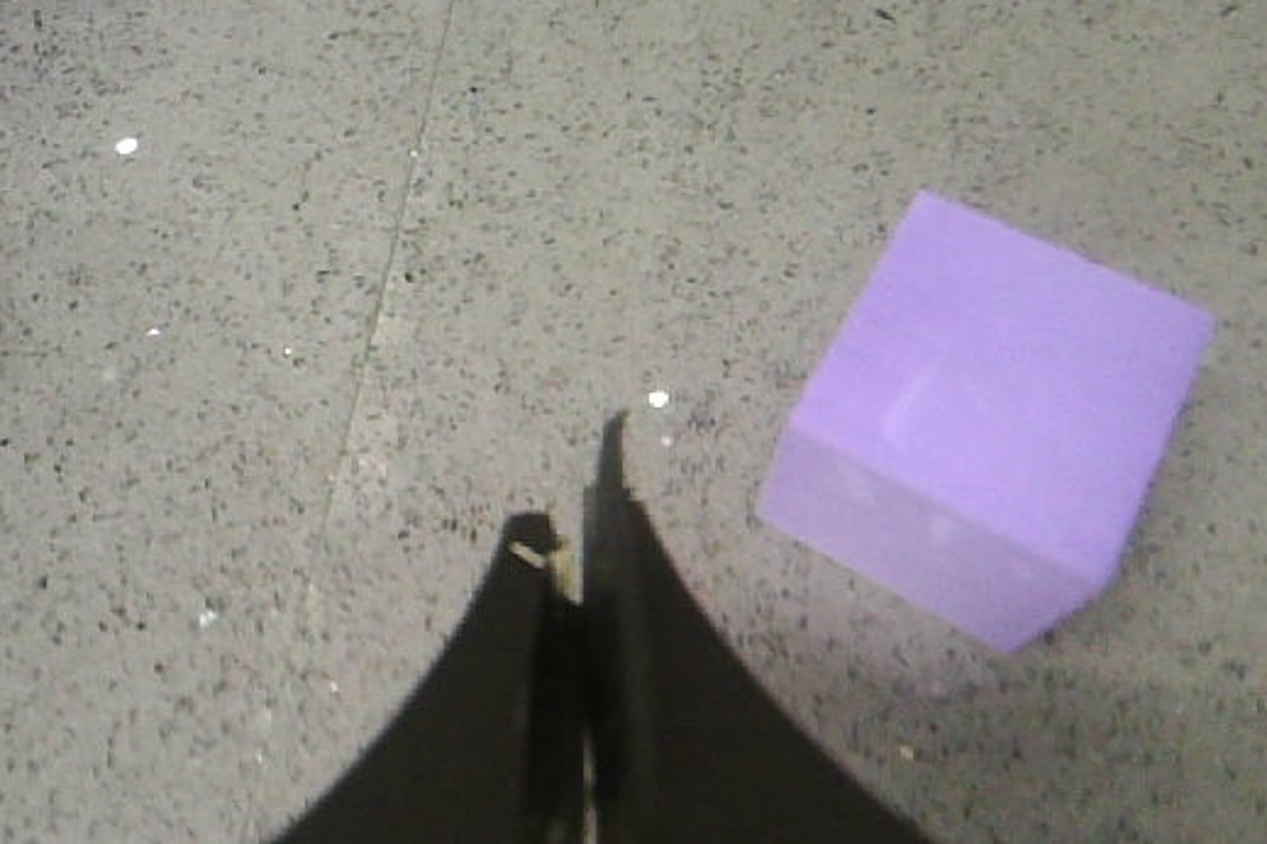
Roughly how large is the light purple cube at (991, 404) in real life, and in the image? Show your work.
Actual size ≈ 8.0 cm
Endpoints: (906, 599), (1061, 246)
Size in pixels = √((1061 − 906)² + (599 − 246)²) = 386 px
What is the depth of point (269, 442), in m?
0.287
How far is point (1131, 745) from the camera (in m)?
0.247
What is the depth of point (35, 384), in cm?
29.7
